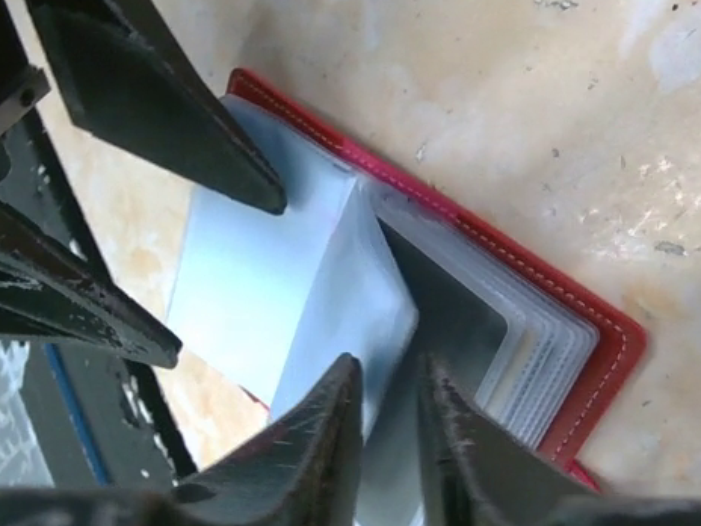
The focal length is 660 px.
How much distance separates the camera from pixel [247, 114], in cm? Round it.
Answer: 21 cm
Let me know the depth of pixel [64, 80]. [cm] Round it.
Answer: 20 cm
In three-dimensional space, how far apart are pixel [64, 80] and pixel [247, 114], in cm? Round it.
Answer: 5 cm
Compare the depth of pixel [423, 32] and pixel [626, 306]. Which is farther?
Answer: pixel [423, 32]
